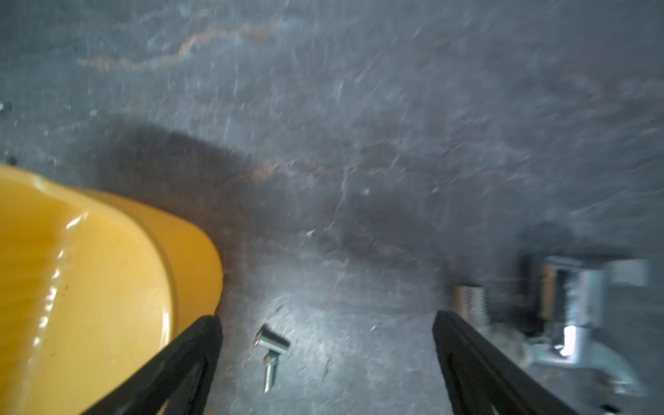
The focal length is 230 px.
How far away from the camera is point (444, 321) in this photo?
97mm

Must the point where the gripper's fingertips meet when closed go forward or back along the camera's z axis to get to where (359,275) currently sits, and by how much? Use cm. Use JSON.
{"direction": "forward", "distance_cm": 6.5}

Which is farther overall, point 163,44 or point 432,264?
point 163,44

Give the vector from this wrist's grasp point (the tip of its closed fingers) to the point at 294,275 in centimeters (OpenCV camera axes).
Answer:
(-2.4, -0.2, 7.1)

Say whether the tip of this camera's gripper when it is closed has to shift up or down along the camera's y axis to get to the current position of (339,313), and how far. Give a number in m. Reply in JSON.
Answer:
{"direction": "down", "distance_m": 0.021}

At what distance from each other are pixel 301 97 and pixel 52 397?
0.288 m

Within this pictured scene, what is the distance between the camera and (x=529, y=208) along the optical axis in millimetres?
149

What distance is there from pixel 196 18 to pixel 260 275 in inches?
7.60

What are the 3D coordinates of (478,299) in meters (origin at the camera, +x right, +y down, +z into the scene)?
(0.087, 0.052, 0.133)

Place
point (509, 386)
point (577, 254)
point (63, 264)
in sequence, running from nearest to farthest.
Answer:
point (509, 386) < point (577, 254) < point (63, 264)

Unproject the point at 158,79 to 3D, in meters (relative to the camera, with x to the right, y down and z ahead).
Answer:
(-0.134, -0.091, 0.185)

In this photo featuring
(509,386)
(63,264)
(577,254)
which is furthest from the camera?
(63,264)

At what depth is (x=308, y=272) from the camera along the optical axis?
16.5cm

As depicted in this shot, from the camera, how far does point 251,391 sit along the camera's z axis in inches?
6.51

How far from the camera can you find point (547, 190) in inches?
5.84

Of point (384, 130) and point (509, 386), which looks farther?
point (384, 130)

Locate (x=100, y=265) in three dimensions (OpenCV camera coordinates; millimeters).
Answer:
(-175, 46, 180)

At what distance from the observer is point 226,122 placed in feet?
0.579

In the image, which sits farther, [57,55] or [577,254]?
[57,55]

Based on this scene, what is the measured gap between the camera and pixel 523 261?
0.487ft

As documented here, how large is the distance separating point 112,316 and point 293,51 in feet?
0.761

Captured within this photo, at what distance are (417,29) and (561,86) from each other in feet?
0.324

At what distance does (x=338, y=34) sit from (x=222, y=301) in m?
0.200

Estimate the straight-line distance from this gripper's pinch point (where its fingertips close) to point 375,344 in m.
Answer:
0.080

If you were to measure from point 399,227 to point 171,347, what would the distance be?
133 millimetres

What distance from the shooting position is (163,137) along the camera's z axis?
18.2cm

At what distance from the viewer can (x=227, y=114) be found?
0.176 meters
